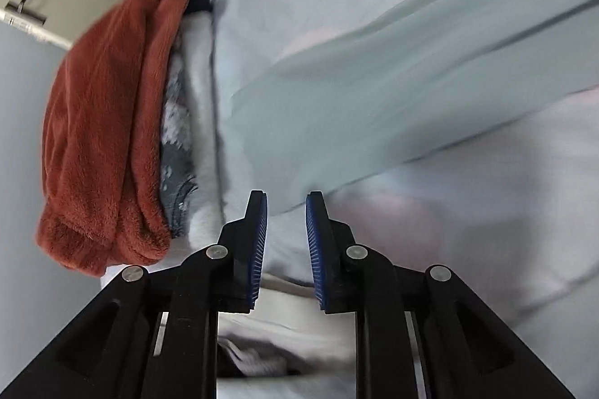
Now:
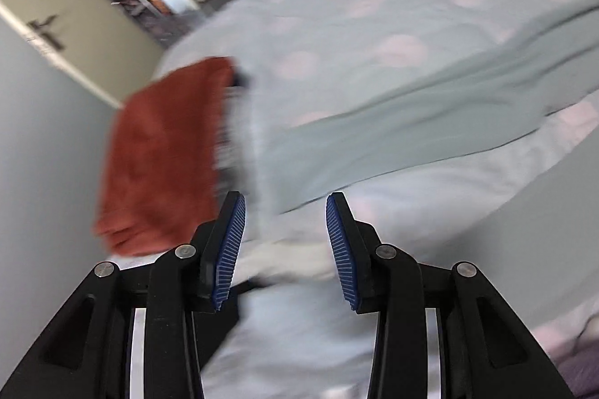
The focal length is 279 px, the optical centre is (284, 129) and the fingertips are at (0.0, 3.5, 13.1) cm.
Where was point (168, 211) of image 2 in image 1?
[87, 220]
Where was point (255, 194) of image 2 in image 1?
[223, 179]
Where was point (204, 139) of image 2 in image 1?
[145, 98]
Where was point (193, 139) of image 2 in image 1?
[126, 101]
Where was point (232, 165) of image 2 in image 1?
[186, 134]
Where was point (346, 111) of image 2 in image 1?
[366, 24]
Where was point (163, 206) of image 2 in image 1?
[80, 212]
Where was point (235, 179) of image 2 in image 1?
[194, 155]
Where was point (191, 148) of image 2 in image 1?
[122, 114]
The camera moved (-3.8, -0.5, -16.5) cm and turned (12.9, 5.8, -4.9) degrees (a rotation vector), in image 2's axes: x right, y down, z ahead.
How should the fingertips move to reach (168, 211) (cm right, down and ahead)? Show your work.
Match in image 1: (87, 220)
Lens distortion: too large to triangulate
Estimated depth ~ 29.4 cm
Right of the camera ~ -13.5 cm
Down from the camera ~ 9.6 cm
From the fingertips = (right, down, depth) - fingertips = (-13.5, 9.6, 29.4) - (0.0, 3.5, 13.1) = (-13.5, 6.1, 16.3) cm
Between the fingers? no
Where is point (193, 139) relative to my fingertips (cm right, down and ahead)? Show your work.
Match in image 1: (126, 101)
Lens distortion: too large to triangulate
Estimated depth ~ 35.2 cm
Right of the camera ~ -11.9 cm
Down from the camera ~ 1.4 cm
From the fingertips = (right, down, depth) - fingertips = (-11.9, 1.4, 35.2) - (0.0, 3.5, 13.1) = (-11.9, -2.1, 22.1) cm
Between the fingers? no
